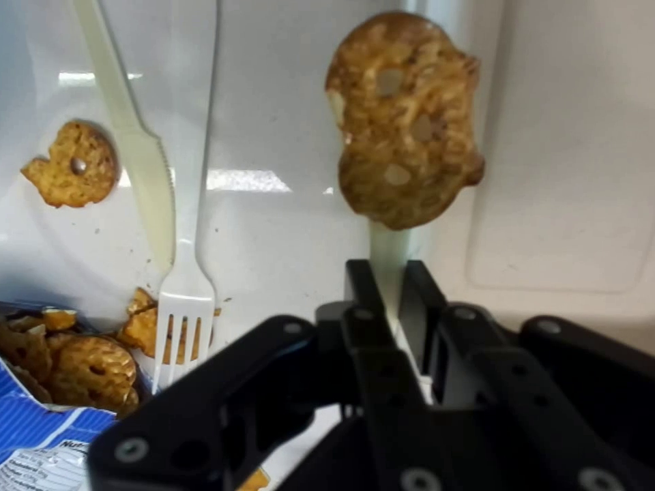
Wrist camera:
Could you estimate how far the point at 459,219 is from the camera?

approximately 223 mm

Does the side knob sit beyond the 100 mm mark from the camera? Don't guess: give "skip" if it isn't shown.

skip

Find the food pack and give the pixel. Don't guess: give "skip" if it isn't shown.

16,409

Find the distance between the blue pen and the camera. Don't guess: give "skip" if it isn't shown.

skip

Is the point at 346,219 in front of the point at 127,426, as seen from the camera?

no

